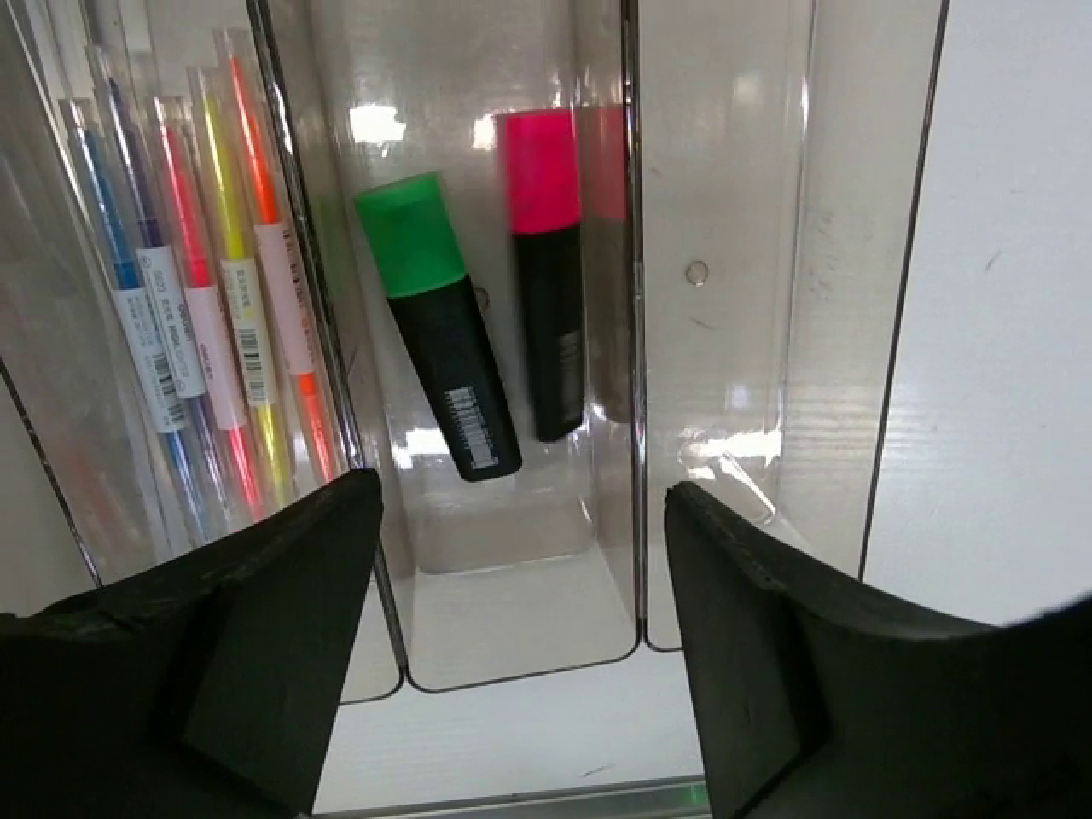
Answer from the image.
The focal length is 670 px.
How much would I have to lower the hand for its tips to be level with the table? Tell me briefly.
The tips are 10 cm up.
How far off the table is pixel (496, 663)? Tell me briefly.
Its height is 5 cm.
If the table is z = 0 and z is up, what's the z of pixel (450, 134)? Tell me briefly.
Its height is 0 cm.
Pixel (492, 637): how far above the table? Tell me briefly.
Its height is 4 cm.
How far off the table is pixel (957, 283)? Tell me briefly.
Its height is 0 cm.
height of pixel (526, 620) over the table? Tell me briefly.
Its height is 3 cm.
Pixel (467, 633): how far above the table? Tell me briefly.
Its height is 3 cm.
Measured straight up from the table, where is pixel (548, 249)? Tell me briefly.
It's 2 cm up.
